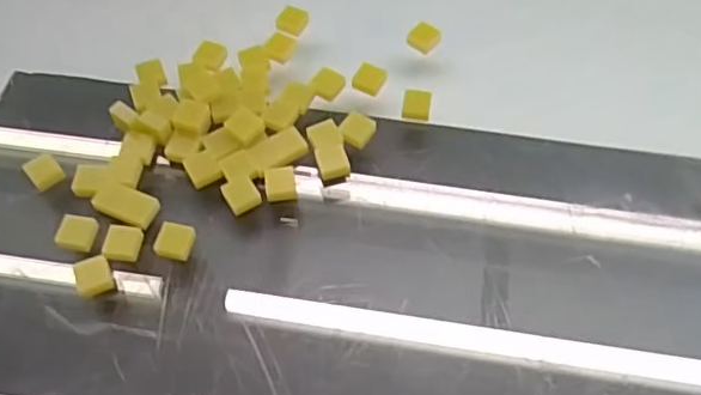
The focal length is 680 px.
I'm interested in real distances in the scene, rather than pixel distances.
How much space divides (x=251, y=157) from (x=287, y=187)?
0.017m

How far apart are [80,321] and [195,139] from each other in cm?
77.7

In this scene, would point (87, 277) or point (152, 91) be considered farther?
point (152, 91)

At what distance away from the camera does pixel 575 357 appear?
0.794 metres

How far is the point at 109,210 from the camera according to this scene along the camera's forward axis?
230 millimetres

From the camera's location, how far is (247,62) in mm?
264

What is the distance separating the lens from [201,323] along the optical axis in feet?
2.973

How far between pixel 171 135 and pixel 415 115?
0.089m

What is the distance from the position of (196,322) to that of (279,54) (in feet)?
2.297

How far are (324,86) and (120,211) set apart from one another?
0.286ft

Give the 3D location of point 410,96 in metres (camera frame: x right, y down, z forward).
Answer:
(0.022, -0.037, 0.252)

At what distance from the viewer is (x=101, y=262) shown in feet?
0.717

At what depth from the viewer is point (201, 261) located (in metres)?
0.929

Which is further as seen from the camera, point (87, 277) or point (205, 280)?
point (205, 280)

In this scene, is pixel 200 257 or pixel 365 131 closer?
pixel 365 131

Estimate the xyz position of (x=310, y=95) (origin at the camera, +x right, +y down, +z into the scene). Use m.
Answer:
(-0.015, -0.039, 0.257)

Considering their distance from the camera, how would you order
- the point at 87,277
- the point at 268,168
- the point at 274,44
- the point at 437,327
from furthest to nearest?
the point at 437,327
the point at 274,44
the point at 268,168
the point at 87,277

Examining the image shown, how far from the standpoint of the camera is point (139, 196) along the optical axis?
0.232 m

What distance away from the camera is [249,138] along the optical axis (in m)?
0.240

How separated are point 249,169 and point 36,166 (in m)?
0.074

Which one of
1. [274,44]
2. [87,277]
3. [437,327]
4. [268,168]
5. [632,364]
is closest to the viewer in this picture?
[87,277]

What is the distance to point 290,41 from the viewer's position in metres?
0.270

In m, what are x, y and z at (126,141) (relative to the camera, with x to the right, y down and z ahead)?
(-0.081, -0.020, 0.246)
